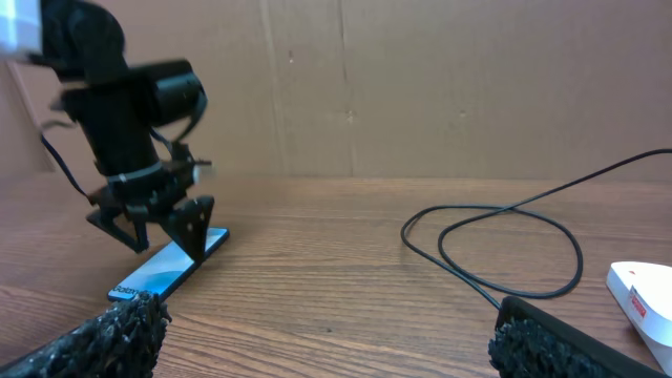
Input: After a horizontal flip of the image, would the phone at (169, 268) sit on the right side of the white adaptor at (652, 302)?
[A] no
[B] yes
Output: B
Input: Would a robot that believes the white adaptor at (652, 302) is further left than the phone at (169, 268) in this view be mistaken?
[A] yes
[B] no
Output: A
